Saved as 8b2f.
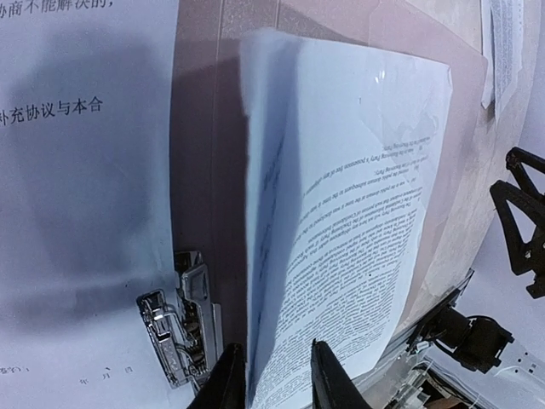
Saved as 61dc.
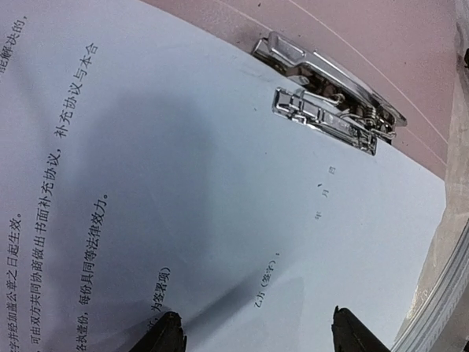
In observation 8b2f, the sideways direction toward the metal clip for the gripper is left.
